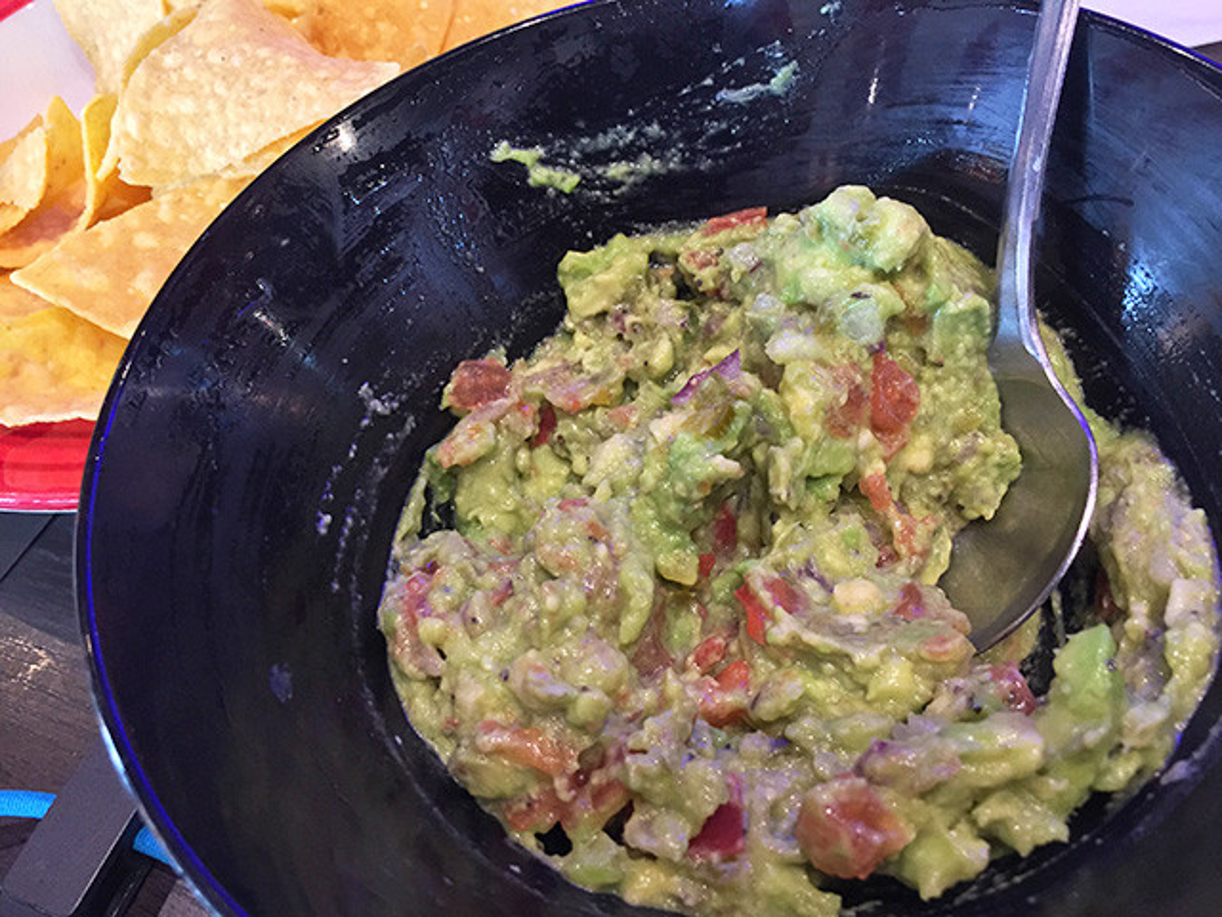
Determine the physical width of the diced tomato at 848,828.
1.6 cm.
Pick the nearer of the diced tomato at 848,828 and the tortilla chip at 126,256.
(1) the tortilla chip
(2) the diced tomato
(2)
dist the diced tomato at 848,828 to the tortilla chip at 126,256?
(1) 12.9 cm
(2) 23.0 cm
(2)
